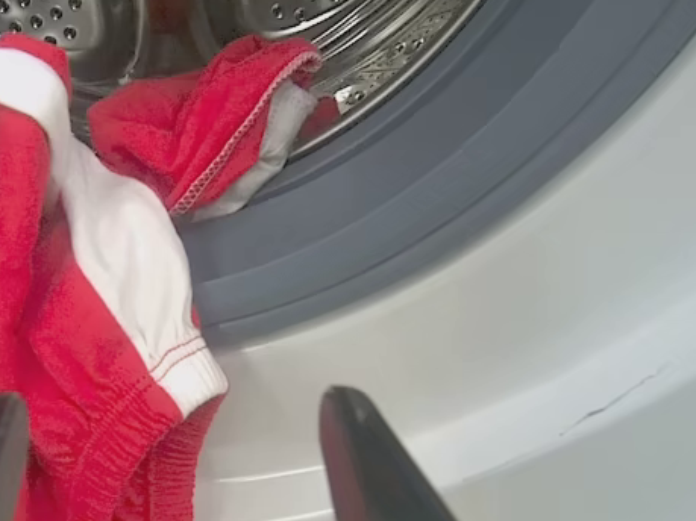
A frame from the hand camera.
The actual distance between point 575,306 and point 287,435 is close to 0.105 m.
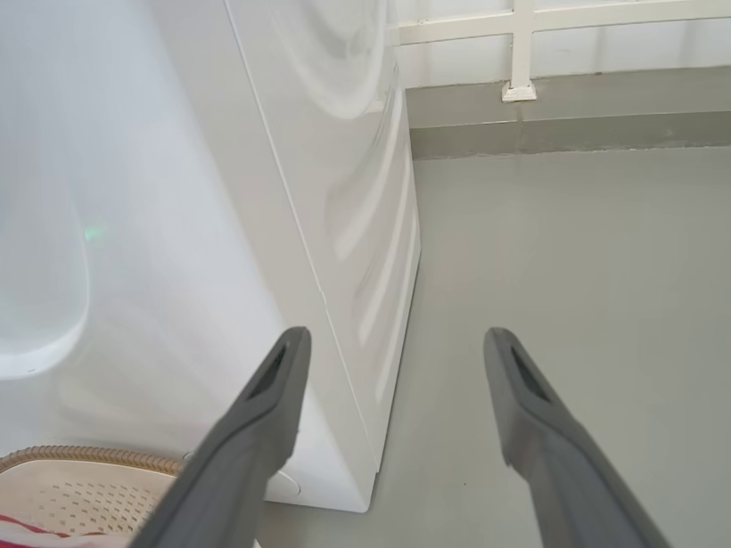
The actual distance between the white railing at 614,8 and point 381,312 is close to 0.750 m.
